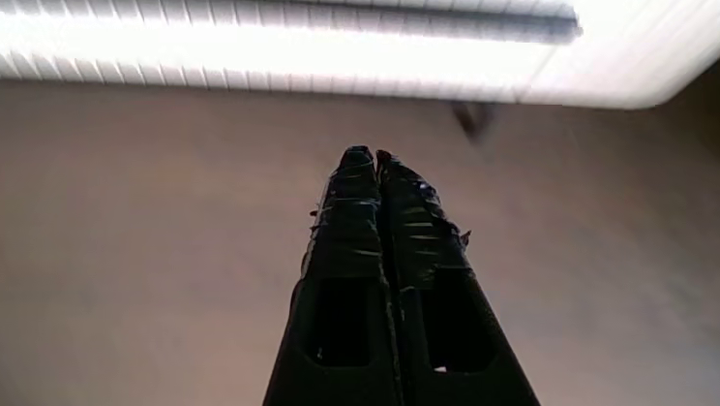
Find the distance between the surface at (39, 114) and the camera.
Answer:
It's about 68.4 centimeters away.
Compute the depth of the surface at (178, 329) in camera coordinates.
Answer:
It's 64.8 centimeters away.
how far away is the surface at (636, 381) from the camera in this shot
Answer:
It's roughly 70.2 centimeters from the lens.
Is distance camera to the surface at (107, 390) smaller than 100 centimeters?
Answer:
Yes
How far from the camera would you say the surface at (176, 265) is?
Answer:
Around 65.8 centimeters.
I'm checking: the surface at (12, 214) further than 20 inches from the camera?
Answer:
Yes
